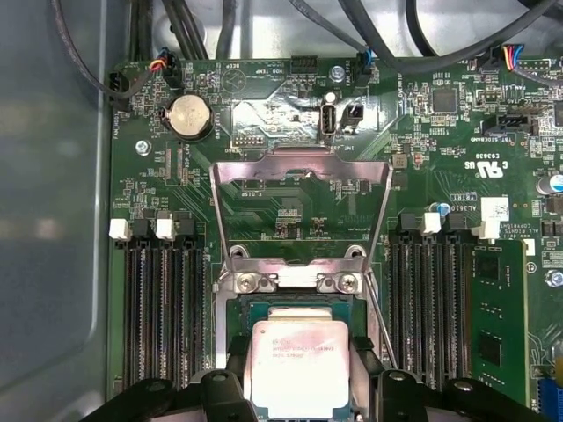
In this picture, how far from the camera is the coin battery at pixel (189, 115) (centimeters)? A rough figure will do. About 16 centimeters.
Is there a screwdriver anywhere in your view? No, I don't see a screwdriver.
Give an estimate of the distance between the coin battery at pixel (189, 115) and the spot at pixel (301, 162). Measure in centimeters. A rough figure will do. Just about 6 centimeters.
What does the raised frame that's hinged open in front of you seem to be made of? It seems to be made of metal.
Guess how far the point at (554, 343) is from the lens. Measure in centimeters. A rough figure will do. About 16 centimeters from the camera.
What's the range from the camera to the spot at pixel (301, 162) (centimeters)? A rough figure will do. Roughly 16 centimeters from the viewpoint.
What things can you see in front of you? A motherboard, a processor, memory slots, a memory module, a coin battery, cables and gripper fingers.
